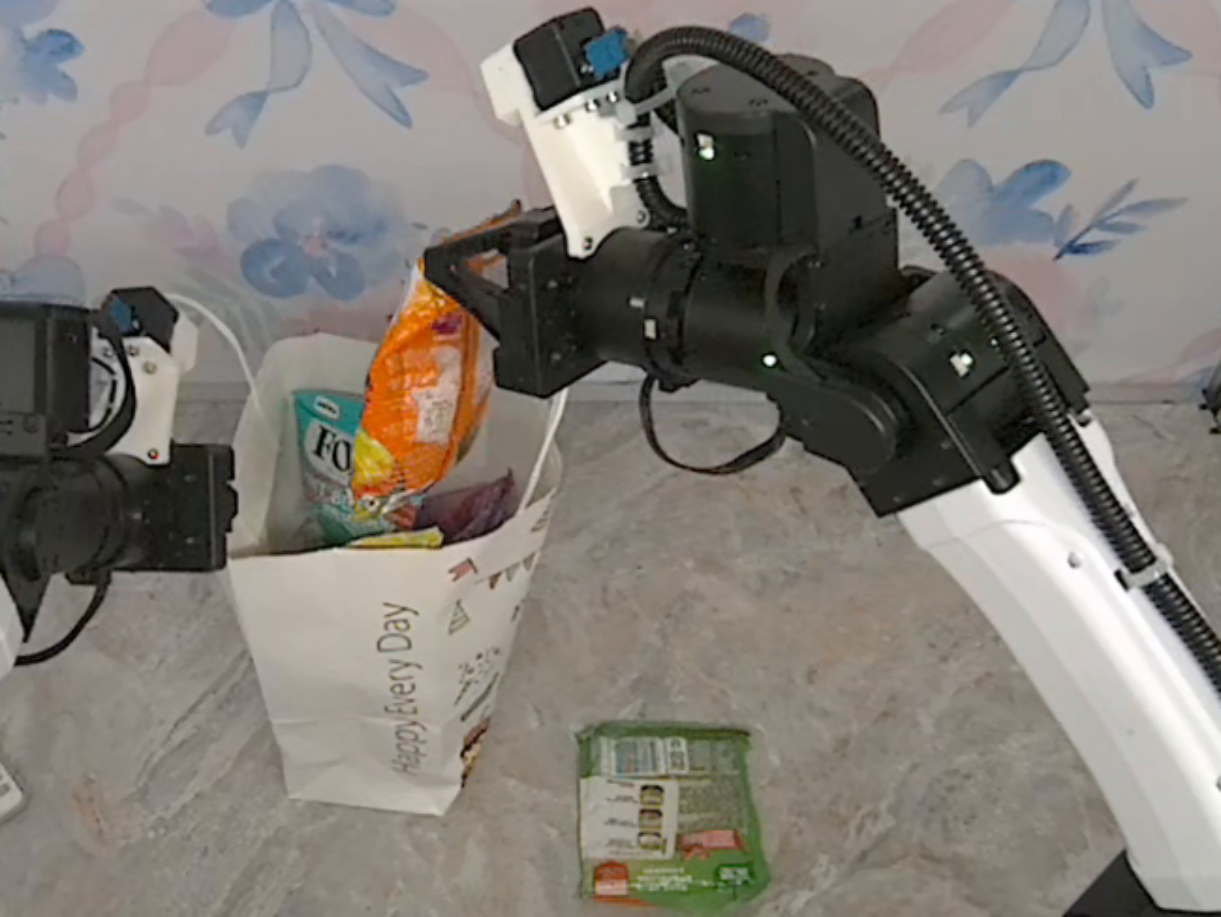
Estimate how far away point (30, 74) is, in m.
1.032
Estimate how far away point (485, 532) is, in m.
0.792
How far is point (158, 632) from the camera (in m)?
1.072
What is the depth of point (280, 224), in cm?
114.5
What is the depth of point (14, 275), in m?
1.178
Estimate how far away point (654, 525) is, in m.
1.145
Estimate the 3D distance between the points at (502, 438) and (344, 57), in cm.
34.3
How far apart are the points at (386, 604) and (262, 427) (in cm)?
14.9
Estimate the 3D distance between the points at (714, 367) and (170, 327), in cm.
32.0
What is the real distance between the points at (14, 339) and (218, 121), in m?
0.509
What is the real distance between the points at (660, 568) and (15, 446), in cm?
61.4
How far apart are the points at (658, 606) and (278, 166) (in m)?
0.454
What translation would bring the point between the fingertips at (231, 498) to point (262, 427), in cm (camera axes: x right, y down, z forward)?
1.0, -4.6, 5.1
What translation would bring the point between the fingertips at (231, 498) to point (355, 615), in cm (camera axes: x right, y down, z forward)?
7.4, 6.8, -1.2
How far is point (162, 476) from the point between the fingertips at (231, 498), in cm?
10.5
